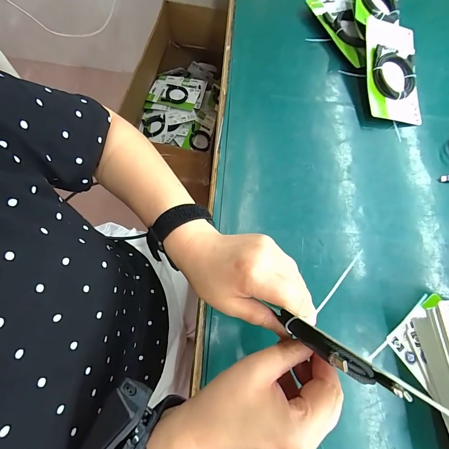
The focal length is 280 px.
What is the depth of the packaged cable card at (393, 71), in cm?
47.1
